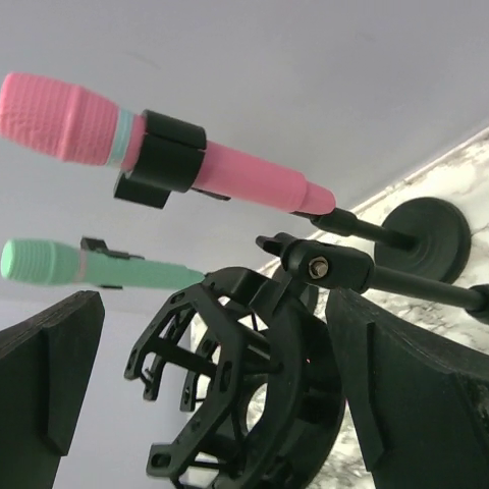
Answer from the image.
Would it be incorrect to say the pink mic @ (162, 153) sits farther from the lens than the green mic @ (38, 262)?
Answer:
Yes
The arm sets a ruler down so it separates the pink mic @ (162, 153) from the green mic @ (38, 262). Which side of the ruler is the pink mic @ (162, 153) on in the image, left or right?
Answer:
Right
Someone faces the lens and wants the pink mic @ (162, 153). Starting from the green mic @ (38, 262), which way should they reach, their right or left?
Answer:
Left
